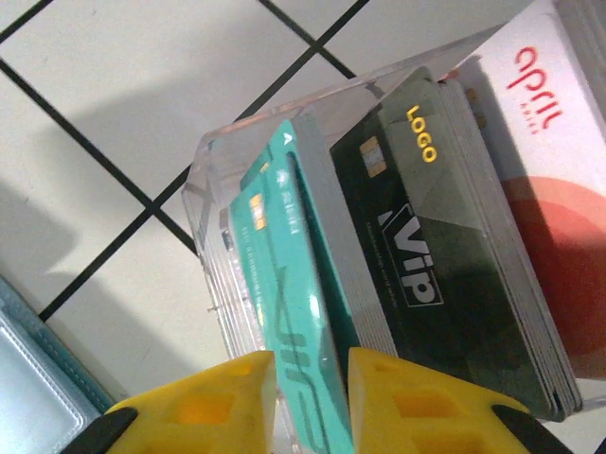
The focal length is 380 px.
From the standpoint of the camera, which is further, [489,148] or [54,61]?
[54,61]

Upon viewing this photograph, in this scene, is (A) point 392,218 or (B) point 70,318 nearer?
(A) point 392,218

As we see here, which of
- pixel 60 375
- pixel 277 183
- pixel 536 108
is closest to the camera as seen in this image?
pixel 536 108

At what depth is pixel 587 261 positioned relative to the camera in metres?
0.085

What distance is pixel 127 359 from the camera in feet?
0.474

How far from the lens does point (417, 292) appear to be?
4.30 inches

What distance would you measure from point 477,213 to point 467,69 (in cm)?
3.9

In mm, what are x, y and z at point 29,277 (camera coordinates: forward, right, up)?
(147, -108, -18)

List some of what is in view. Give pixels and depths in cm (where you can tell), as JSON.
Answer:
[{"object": "teal card", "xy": [284, 275], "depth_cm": 11.1}, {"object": "clear tray", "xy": [214, 236]}]

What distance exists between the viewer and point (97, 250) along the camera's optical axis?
0.490ft

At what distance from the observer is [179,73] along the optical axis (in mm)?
161

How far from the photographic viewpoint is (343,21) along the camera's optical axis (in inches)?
6.60

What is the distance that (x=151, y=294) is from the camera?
5.83 inches

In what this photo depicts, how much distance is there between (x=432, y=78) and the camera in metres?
0.094

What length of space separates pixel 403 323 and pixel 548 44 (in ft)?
0.266

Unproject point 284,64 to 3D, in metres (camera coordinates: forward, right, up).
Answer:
(0.164, -0.008, 0.073)

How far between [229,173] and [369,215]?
6.5 cm

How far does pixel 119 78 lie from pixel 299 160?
10.8cm
